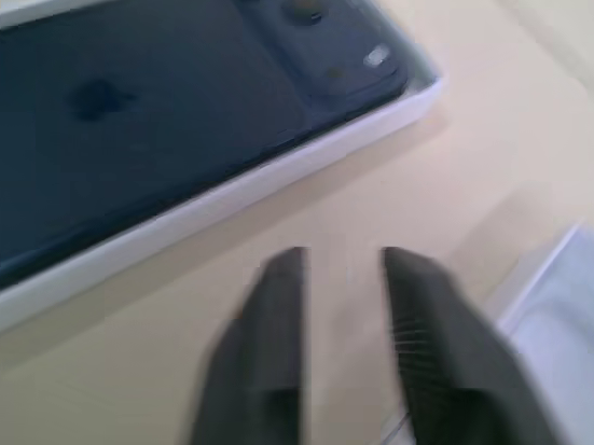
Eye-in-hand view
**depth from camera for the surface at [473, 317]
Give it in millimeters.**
69 millimeters or so.

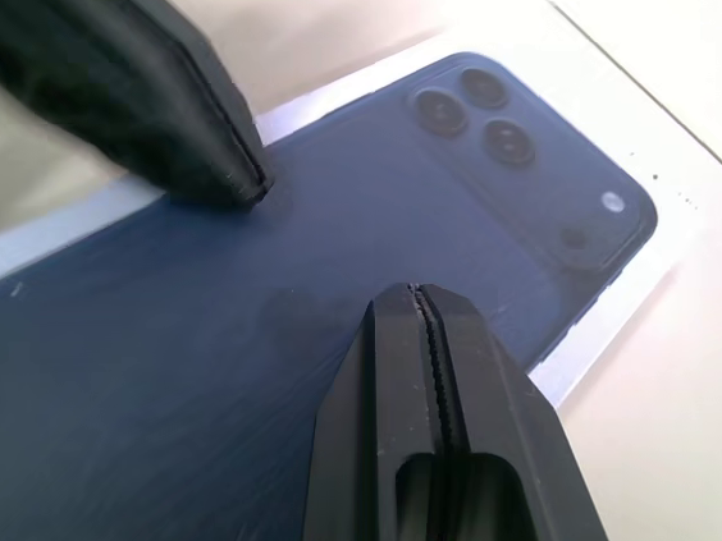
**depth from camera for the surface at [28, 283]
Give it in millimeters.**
89 millimeters or so.

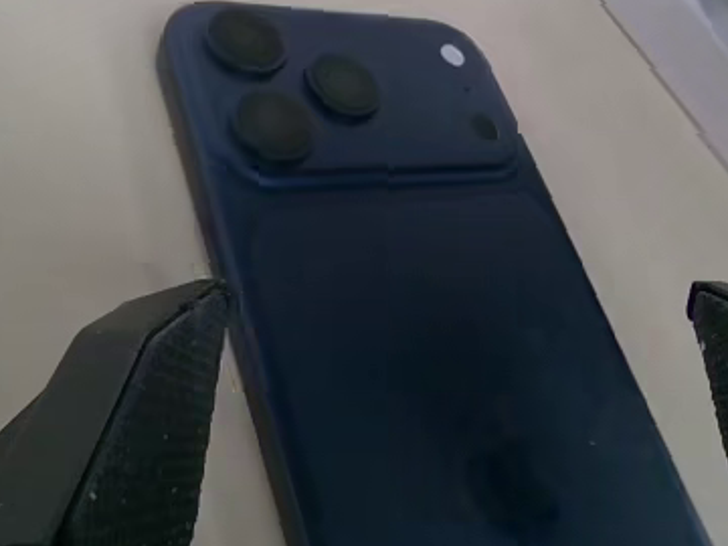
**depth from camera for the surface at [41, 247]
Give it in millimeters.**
122 millimeters or so.

